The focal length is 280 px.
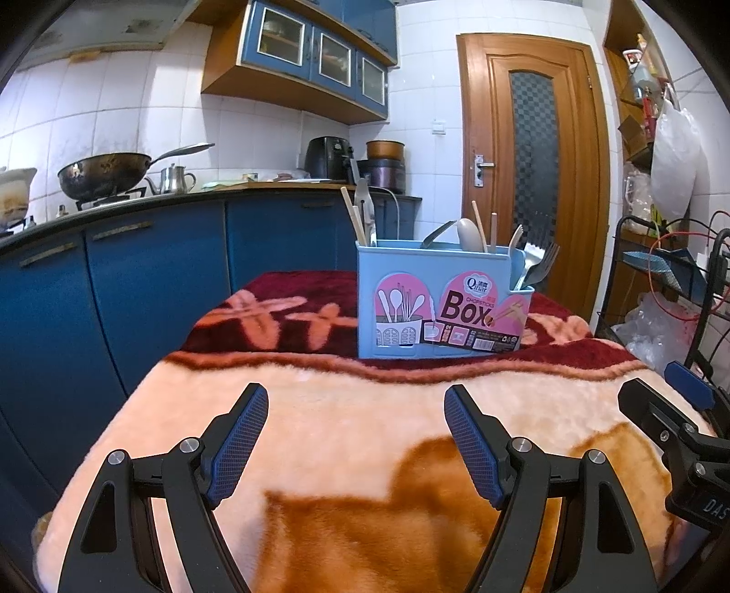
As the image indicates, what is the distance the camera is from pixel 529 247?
0.912ft

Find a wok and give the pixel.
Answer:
(105, 173)

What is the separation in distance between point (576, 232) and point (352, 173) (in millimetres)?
1211

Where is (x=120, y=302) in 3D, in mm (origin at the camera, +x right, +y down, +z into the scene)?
(-533, -22, 463)

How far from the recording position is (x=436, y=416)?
0.192 m

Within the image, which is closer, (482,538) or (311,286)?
(482,538)

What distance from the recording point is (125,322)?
0.482 m

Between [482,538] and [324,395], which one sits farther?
[324,395]

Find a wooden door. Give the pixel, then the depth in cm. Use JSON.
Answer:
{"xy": [534, 173], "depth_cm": 113.7}

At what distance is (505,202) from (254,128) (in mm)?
1335

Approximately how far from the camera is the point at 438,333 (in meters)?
0.262

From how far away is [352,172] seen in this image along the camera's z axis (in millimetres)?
1237

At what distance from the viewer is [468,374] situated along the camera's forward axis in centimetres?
24.0

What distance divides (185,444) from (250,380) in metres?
0.165

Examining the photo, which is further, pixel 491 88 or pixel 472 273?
pixel 491 88

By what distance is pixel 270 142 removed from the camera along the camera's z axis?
120.6cm

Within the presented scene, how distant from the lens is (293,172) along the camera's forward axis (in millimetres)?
1388

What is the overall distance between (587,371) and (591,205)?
1400mm

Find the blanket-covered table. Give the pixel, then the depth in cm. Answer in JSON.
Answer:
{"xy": [356, 405], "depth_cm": 20.4}

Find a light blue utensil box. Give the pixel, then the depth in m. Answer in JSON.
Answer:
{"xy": [410, 329], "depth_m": 0.262}

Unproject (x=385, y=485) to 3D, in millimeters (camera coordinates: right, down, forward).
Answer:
(15, 99, 139)
